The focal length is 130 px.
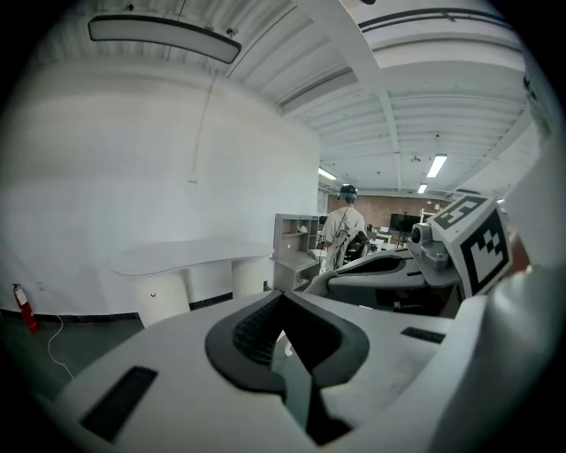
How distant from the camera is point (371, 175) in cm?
393.4

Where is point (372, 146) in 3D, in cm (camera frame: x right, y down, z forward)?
(193.7, -167.5, 224.8)

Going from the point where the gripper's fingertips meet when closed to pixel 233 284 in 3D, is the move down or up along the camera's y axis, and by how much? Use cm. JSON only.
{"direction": "down", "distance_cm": 46.8}

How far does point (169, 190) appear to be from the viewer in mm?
928

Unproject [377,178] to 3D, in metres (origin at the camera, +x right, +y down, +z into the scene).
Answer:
(3.458, -1.708, 4.048)

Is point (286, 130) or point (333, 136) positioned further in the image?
point (333, 136)

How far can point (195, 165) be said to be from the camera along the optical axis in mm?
1046

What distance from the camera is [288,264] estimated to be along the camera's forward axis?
1629 mm

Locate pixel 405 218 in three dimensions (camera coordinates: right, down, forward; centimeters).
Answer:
(501.7, -27.5, 423.4)

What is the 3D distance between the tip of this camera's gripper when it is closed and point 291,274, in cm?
162.5

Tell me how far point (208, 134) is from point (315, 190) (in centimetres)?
189.4

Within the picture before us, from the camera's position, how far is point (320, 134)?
2.248m

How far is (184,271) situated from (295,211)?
1655 millimetres

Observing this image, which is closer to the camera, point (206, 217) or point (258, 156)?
point (206, 217)

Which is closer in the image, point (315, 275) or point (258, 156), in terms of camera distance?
point (258, 156)

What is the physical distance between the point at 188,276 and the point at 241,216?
0.839 metres

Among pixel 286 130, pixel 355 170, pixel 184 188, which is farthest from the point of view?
pixel 355 170

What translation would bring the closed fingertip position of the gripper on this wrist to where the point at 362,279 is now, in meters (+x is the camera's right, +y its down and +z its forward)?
(0.072, -0.001, 0.004)

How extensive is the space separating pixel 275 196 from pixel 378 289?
1715 millimetres

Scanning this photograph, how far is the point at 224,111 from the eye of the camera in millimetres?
1096

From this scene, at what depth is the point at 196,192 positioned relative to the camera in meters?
1.096

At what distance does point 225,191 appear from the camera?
1286 millimetres

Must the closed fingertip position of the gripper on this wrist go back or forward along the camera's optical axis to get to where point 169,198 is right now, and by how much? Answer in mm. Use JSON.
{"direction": "forward", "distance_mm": 828}

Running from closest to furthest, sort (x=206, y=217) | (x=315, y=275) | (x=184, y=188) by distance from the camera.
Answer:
(x=184, y=188) < (x=206, y=217) < (x=315, y=275)

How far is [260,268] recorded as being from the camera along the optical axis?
1.092 meters

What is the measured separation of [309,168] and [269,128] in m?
0.955

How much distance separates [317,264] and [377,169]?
11.524 feet
